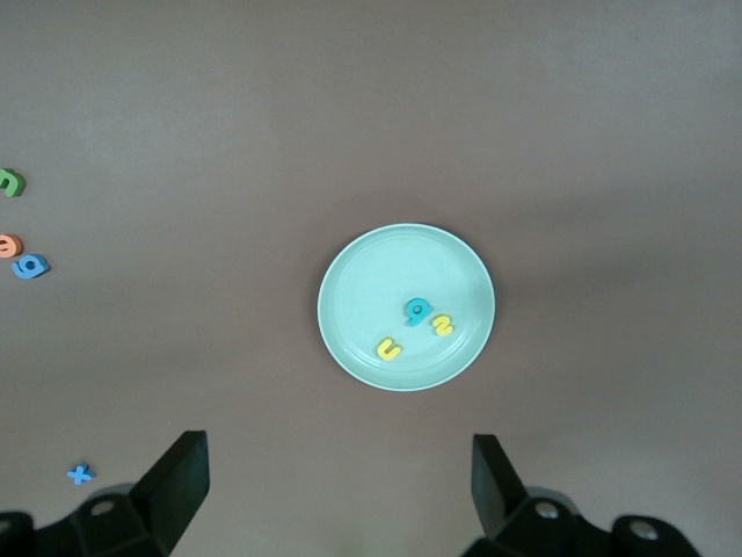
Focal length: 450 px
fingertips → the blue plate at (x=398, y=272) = 35.5 centimeters
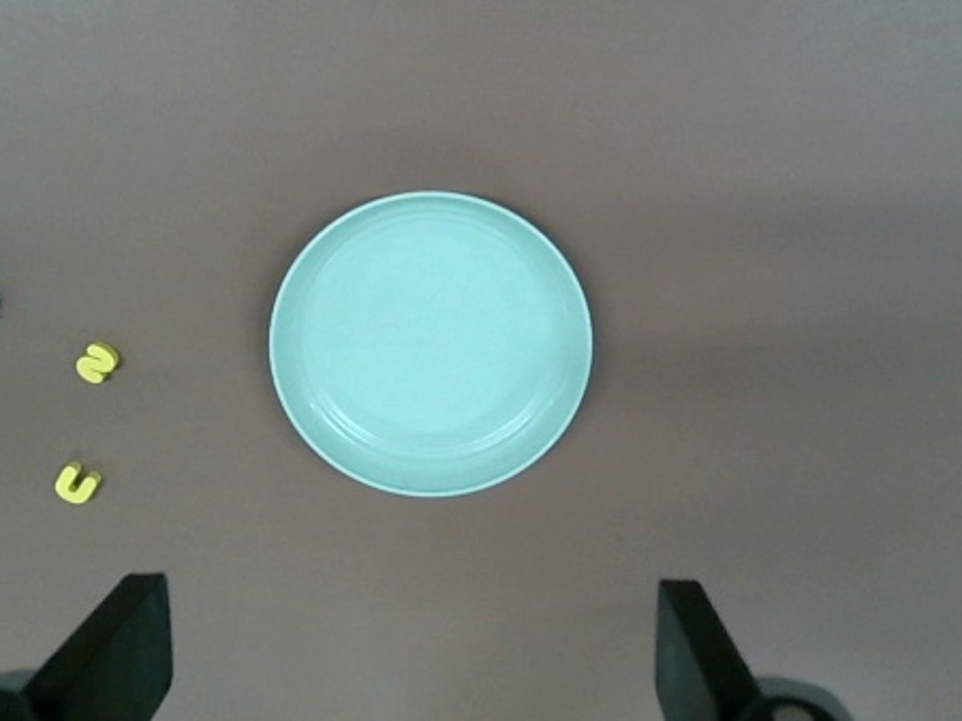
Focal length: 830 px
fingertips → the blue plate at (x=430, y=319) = 36.6 centimeters
